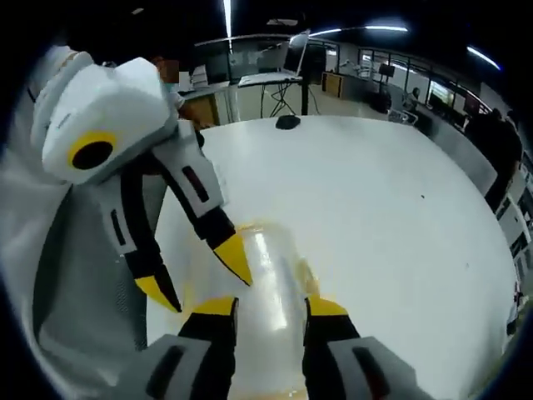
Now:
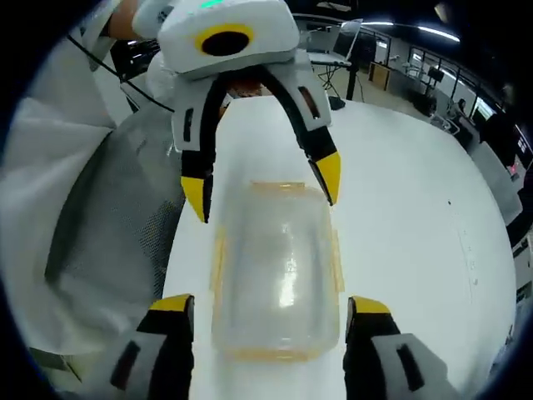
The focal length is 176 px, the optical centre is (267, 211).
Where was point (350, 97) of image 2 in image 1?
[305, 112]
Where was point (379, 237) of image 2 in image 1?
[353, 252]
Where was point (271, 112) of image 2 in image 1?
[225, 143]
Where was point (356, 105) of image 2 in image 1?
[311, 119]
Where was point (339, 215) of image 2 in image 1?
[306, 240]
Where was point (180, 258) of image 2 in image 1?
[154, 311]
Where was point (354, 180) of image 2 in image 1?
[317, 199]
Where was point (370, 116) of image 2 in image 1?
[325, 127]
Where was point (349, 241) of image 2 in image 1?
[321, 265]
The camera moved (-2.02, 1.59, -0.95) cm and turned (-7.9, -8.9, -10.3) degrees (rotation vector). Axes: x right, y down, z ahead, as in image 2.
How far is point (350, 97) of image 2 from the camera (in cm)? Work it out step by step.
Match in image 1: (305, 112)
Lens distortion: too large to triangulate
Depth by eye ≈ 73.7 cm
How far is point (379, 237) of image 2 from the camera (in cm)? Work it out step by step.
Match in image 1: (353, 252)
Lens distortion: too large to triangulate
Depth by eye ≈ 23.1 cm
